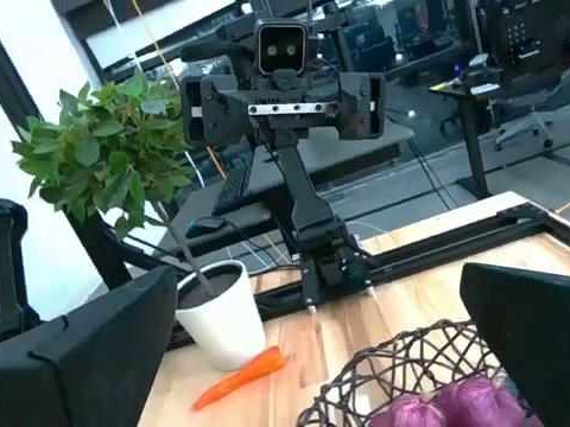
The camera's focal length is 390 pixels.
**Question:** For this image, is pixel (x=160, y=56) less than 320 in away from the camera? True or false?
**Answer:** True.

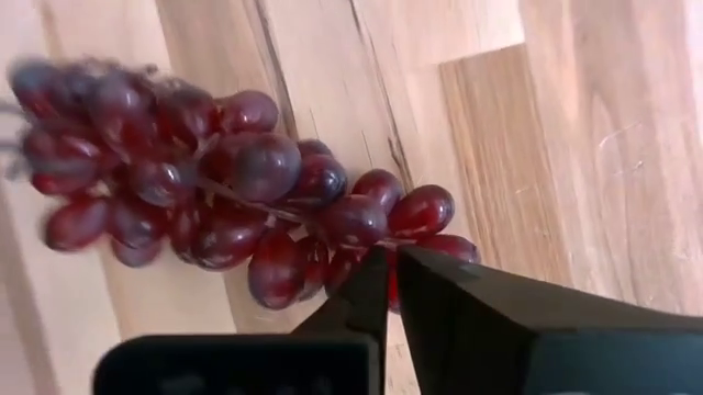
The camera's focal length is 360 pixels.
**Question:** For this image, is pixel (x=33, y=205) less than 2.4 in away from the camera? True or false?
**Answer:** False.

